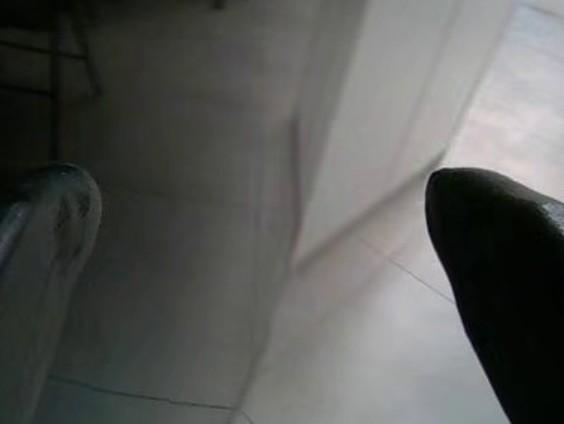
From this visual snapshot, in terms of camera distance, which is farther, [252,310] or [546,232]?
[252,310]

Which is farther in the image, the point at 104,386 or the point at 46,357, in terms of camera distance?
the point at 104,386

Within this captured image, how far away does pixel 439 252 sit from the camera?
10.1 cm

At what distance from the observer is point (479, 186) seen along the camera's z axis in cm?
8.8

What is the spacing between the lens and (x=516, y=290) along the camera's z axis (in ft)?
0.249

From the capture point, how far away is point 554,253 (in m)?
0.070

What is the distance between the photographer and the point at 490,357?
0.083 m

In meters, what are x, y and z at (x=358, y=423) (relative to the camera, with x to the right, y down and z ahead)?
(0.128, 0.355, 0.903)

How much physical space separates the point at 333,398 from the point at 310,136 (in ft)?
1.571

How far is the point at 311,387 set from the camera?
36.99 inches

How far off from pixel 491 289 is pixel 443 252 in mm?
18

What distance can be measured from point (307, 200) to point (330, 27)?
1.058ft

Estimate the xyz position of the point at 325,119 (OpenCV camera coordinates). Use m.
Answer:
(0.079, -0.169, 0.935)

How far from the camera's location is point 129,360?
84.3cm

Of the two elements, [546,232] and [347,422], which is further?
[347,422]

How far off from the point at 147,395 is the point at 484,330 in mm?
836

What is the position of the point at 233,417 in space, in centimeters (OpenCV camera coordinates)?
(-8.3, 34.2, 88.2)

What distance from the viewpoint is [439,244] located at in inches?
3.92

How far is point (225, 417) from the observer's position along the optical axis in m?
0.879
